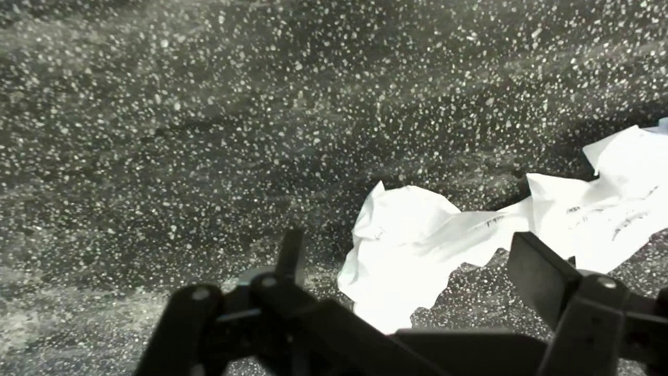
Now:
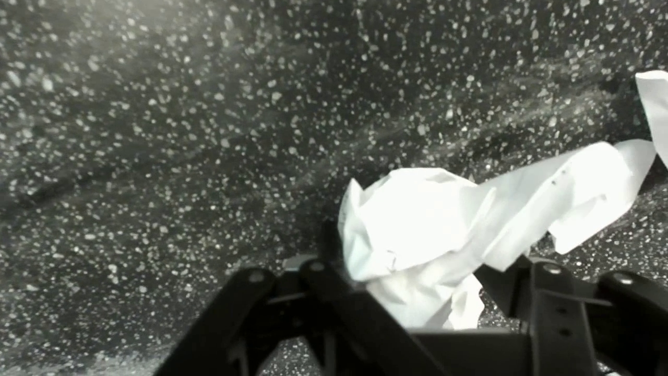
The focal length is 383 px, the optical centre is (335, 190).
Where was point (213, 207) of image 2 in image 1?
[255, 200]
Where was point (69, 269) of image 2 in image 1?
[142, 223]
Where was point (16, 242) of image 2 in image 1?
[114, 198]
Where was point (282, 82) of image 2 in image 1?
[322, 133]
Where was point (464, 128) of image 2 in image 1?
[427, 181]
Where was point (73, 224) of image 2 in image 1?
[158, 193]
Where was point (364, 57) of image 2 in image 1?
[375, 129]
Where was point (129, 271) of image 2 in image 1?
[184, 232]
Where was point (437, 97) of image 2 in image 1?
[414, 160]
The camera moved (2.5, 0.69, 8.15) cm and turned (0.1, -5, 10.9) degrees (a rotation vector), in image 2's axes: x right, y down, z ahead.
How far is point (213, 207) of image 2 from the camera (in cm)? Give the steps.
Same point in image 1: (255, 200)
Lens distortion: small
With the camera's turn undone = (255, 200) rotated by (-0.1, 5, -10.9) degrees = (292, 212)
Parallax in x = 292 - 213 = 79 px
Pixels from centre = 292 - 335 = -43 px
Depth = (focal length · move right - pixels from centre · move ahead) / parallax = (383 · 2.5 - (-43) · 8.15) / 79 = (957.5 - (-350.45)) / 79 = 1307.95 / 79 = 16.6 cm
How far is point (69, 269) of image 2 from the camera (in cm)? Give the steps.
Same point in image 1: (142, 223)
Lens distortion: small
With the camera's turn undone = (142, 223) rotated by (-0.1, 5, -10.9) degrees = (191, 254)
Parallax in x = 191 - 69 = 122 px
Pixels from centre = 191 - 335 = -144 px
Depth = (focal length · move right - pixels from centre · move ahead) / parallax = (383 · 2.5 - (-144) · 8.15) / 122 = (957.5 - (-1173.6)) / 122 = 2131.1 / 122 = 17.5 cm
